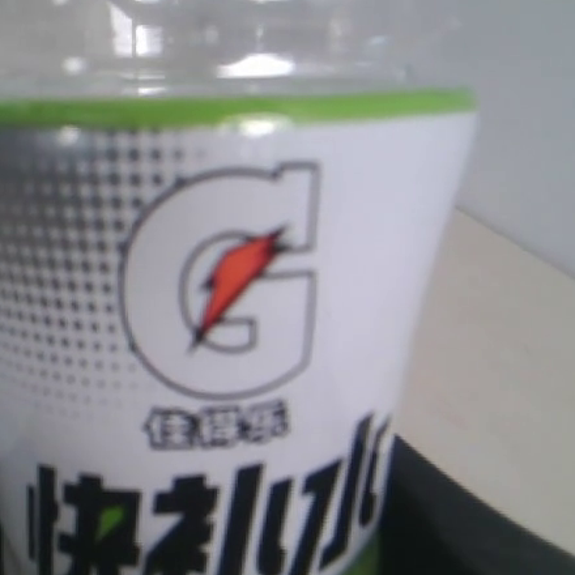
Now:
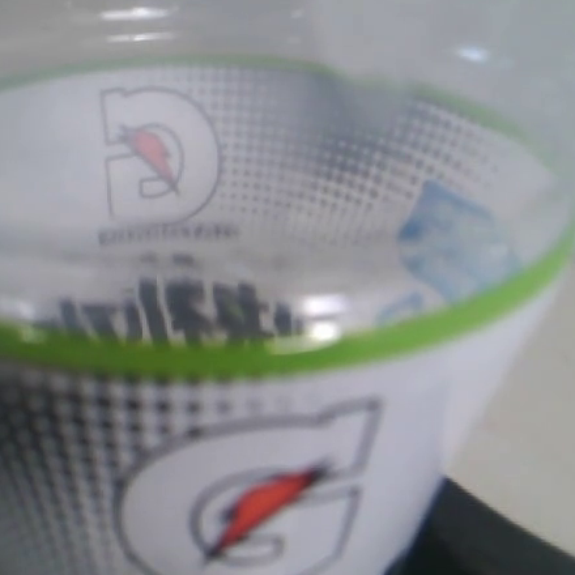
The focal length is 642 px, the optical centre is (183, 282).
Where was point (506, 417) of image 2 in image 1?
[472, 410]
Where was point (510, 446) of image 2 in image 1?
[475, 438]
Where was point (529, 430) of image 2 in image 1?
[495, 423]
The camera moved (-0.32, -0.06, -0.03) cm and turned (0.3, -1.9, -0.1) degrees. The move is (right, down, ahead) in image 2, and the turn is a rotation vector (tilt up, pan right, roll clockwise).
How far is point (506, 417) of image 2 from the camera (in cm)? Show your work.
Match in image 1: (472, 410)
Lens distortion: small
Corrected for the turn = (472, 410) rotated by (-0.3, 1.9, 0.1) degrees = (498, 416)
Disparity in x = 498 - 506 = -8 px, too small to triangulate
Estimated depth: about 26.3 cm
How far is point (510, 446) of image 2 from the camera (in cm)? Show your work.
Match in image 1: (475, 438)
Lens distortion: small
Corrected for the turn = (475, 438) rotated by (-0.3, 1.9, 0.1) degrees = (501, 445)
Disparity in x = 501 - 510 = -9 px, too small to triangulate
Estimated depth: about 25.0 cm
